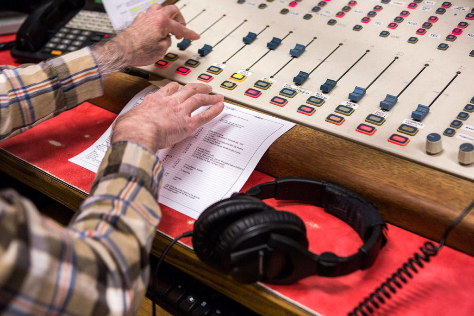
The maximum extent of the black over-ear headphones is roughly 8.6 in.
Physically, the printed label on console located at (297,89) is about 1.7 in in length.
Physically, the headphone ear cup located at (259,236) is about 4.0 in in length.
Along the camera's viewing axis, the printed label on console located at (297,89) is 37.3 in out.
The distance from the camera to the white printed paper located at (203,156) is 35.8 in.
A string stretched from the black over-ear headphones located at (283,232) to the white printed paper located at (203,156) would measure 9.1 in.
